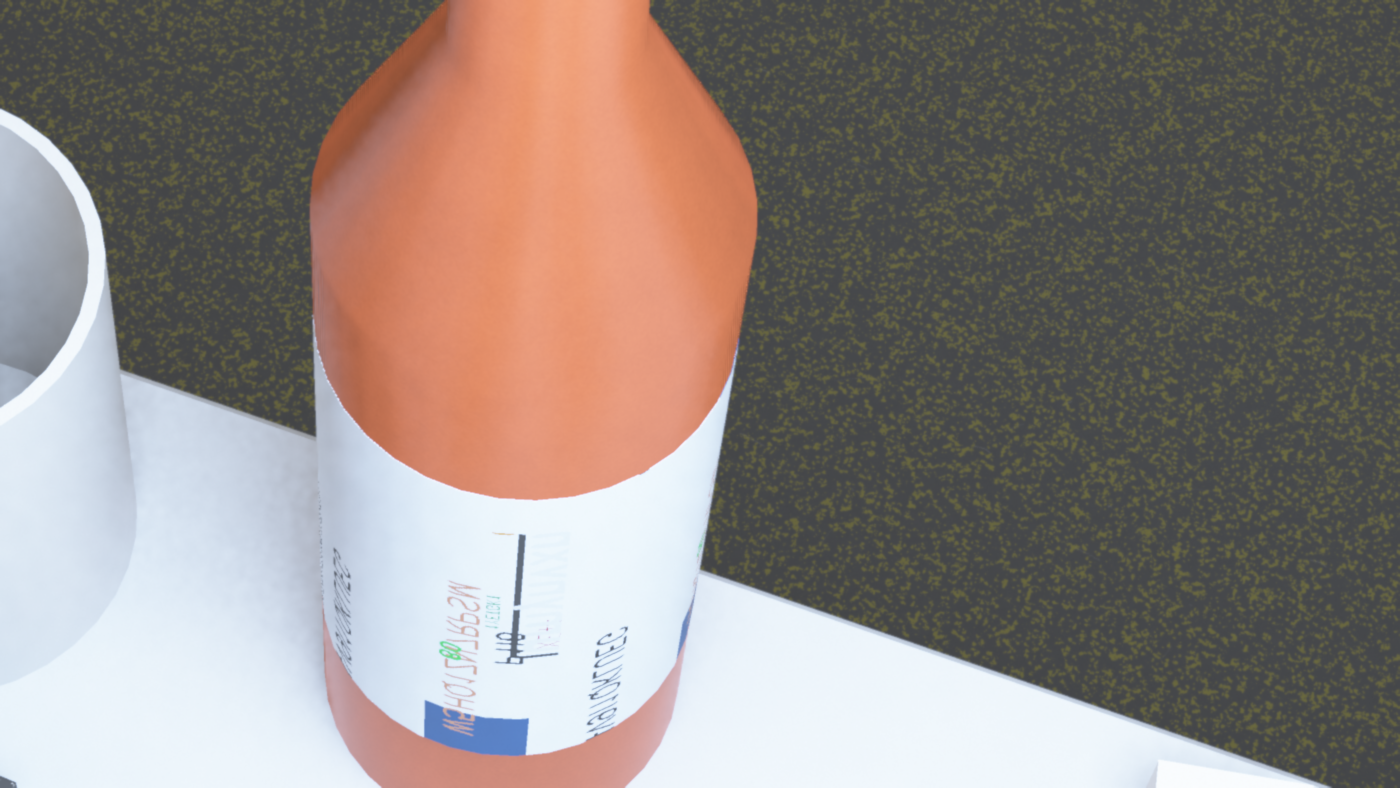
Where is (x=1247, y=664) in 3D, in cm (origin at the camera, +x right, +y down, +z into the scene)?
(25.0, 12.3, 164.6)

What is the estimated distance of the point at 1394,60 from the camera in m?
1.82

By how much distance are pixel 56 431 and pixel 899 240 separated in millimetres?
1075

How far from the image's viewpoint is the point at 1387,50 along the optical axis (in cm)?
182.1

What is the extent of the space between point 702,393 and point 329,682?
6.49 inches

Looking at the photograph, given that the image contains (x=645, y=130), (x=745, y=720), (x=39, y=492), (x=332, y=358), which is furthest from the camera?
(x=745, y=720)

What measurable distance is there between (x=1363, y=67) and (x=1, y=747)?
118.6 cm

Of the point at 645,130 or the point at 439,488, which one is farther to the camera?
the point at 439,488

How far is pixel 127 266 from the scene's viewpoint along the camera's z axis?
1.70 meters

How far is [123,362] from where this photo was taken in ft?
5.50

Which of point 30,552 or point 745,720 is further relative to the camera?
point 745,720

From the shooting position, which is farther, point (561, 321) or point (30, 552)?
point (30, 552)

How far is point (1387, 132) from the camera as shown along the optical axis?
179.6 centimetres

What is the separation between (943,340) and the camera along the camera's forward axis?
171.8cm

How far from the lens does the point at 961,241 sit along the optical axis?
1746 millimetres

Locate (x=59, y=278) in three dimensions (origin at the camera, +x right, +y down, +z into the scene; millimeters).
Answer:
(-132, -24, 746)

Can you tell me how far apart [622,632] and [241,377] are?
39.89 inches

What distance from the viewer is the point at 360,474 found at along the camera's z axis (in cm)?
64.5

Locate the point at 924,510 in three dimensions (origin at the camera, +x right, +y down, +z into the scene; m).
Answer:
(0.104, 0.054, 1.672)

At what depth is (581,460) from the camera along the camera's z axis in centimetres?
61.6

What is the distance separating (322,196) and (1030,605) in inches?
42.39

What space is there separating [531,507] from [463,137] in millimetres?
85

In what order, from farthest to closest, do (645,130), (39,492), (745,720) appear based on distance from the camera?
1. (745,720)
2. (39,492)
3. (645,130)
